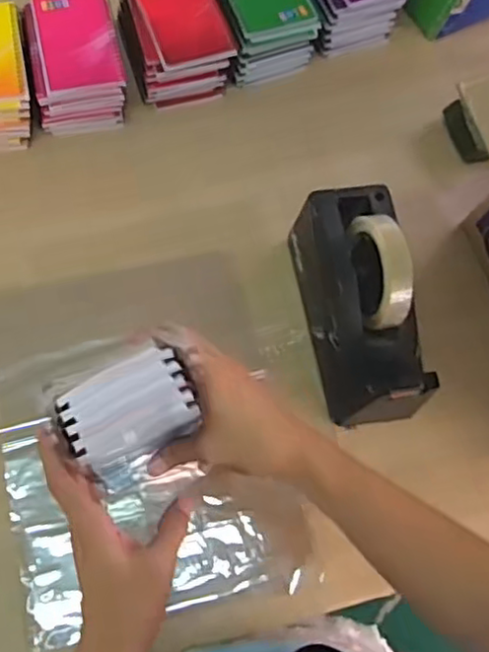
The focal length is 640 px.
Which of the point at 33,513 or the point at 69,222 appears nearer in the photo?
the point at 33,513

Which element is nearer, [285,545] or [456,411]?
[285,545]

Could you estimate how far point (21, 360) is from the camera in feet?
1.971

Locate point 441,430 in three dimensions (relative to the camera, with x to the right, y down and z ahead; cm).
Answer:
(18.3, 9.8, 67.4)

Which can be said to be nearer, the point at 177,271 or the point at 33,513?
the point at 33,513

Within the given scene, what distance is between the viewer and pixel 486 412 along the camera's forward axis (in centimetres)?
68.0

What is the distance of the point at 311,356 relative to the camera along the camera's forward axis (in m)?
0.664

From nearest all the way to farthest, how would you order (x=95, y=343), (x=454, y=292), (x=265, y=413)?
(x=265, y=413), (x=95, y=343), (x=454, y=292)

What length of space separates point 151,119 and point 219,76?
96mm

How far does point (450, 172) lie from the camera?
2.458ft

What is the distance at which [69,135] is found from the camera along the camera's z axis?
2.258ft

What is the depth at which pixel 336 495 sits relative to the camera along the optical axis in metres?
0.420

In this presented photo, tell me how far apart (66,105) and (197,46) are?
0.154 meters

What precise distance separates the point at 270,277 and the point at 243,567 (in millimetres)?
277

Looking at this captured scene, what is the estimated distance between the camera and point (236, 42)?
2.293 feet

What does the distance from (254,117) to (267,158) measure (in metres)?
0.056

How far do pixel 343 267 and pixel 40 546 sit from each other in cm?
36.2

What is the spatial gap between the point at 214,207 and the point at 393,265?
0.206 metres

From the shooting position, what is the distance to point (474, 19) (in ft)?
2.720

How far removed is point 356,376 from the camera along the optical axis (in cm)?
59.1

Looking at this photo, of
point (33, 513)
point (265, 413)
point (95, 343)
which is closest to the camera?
point (265, 413)

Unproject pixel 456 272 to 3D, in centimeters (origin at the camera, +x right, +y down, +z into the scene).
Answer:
(21.5, -5.9, 72.0)

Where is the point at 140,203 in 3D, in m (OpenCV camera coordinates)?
(-0.113, -0.132, 0.673)
